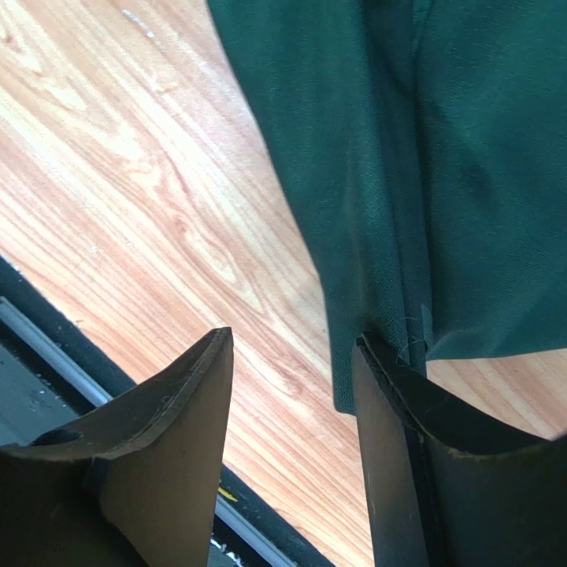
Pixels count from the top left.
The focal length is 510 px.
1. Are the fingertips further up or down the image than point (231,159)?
down
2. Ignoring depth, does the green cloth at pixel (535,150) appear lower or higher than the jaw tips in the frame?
higher
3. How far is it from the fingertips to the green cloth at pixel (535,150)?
0.088 m
